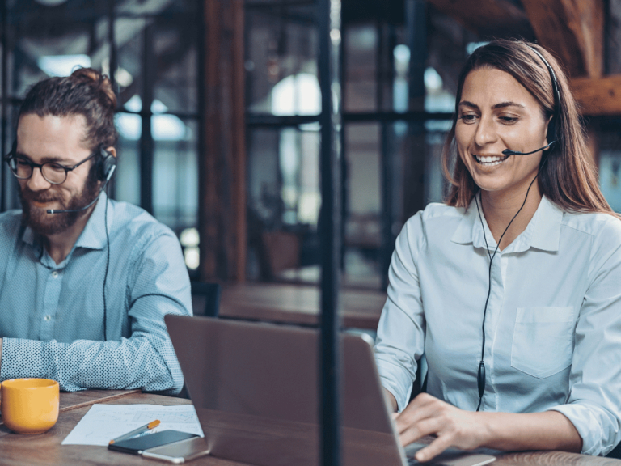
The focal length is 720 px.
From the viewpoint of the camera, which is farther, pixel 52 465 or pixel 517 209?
pixel 517 209

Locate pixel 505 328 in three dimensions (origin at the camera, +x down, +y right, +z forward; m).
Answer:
(0.21, 0.43, 1.61)

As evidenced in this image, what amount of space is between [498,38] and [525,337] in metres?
0.74

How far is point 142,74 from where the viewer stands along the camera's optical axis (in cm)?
626

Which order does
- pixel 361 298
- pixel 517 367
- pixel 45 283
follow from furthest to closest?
pixel 361 298
pixel 45 283
pixel 517 367

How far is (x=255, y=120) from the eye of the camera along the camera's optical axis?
654cm

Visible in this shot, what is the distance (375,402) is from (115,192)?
5.53 meters

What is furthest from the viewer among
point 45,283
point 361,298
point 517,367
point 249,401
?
point 361,298

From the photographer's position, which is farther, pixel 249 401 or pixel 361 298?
pixel 361 298

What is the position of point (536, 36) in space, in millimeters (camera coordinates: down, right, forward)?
(-1148, 1315, 4263)

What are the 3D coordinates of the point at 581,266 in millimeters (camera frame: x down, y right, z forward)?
(72, 579, 1570)

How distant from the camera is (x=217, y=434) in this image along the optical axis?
109 cm

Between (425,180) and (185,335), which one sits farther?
(425,180)

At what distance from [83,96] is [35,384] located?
915mm

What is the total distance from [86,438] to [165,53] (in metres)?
5.68

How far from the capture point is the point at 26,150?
179cm

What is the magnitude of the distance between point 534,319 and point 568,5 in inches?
118

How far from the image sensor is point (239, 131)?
254 inches

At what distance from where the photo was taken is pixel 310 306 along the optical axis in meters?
5.06

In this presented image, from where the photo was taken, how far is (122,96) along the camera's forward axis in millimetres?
6161

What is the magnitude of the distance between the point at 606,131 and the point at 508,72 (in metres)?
3.44

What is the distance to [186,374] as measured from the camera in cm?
109

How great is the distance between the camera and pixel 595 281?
1.53 m
